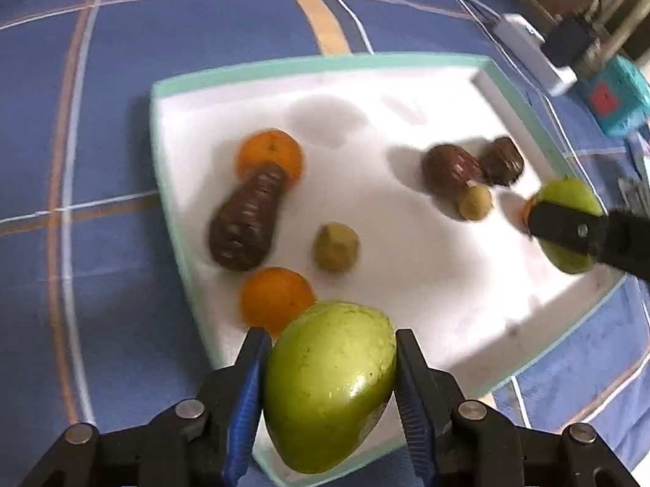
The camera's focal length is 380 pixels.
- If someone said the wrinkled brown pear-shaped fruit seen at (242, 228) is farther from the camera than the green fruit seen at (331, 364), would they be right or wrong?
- right
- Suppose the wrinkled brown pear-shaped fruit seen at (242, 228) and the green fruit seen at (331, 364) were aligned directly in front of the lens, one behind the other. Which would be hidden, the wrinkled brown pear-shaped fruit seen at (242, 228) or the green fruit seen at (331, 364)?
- the wrinkled brown pear-shaped fruit
